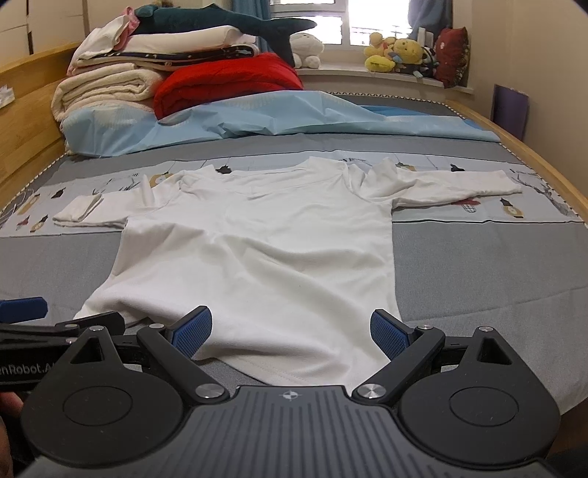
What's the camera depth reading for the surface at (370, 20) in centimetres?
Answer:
158.1 cm
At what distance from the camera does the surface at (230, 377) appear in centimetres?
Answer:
26.9 cm
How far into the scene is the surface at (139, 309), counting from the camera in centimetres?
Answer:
32.5 cm
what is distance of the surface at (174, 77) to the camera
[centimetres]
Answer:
83.1 cm
